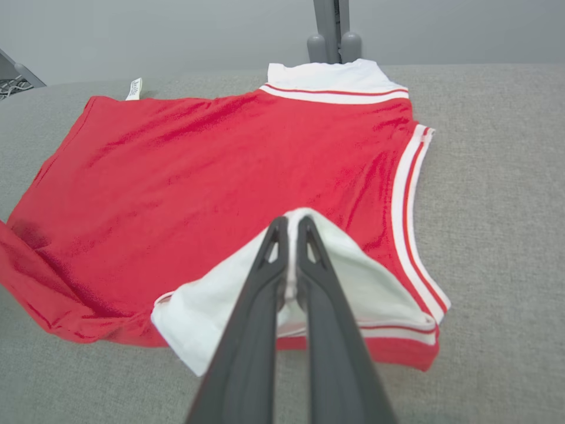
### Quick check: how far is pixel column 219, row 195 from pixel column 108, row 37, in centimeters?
The distance is about 71.8cm.

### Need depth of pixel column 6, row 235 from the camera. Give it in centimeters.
About 25.4cm.

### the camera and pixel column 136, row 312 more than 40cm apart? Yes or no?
No

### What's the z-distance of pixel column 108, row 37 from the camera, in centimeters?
Roughly 71.2cm from the viewpoint.

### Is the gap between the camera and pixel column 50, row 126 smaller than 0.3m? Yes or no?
No

